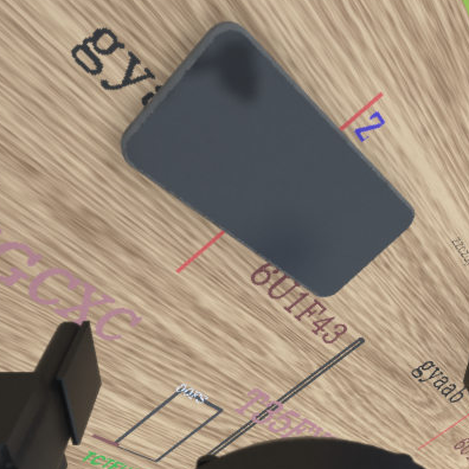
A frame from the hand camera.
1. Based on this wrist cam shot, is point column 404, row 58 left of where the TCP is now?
no
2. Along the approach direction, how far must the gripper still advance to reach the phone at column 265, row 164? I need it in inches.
4.4 in
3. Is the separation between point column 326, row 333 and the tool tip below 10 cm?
no
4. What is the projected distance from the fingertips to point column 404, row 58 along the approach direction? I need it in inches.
5.2 in
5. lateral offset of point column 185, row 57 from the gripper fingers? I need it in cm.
3.5 cm left
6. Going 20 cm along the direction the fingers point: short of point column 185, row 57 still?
no
